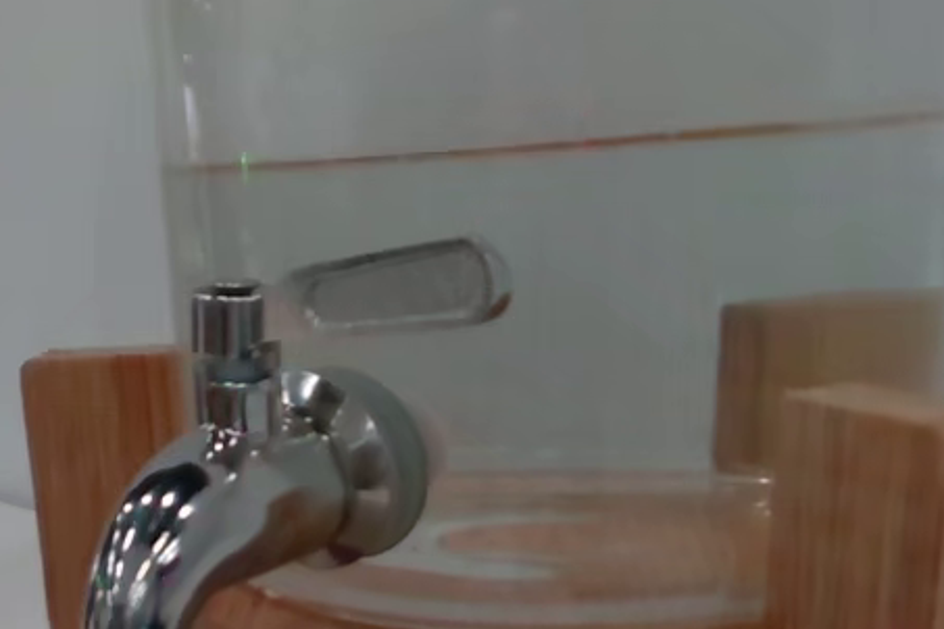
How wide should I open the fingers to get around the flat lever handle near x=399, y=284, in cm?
roughly 1 centimeter
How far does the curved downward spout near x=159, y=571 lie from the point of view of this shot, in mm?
roughly 177 millimeters
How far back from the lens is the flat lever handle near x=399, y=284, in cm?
roughly 16 centimeters
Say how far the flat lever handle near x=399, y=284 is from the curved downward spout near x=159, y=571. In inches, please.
roughly 2 inches
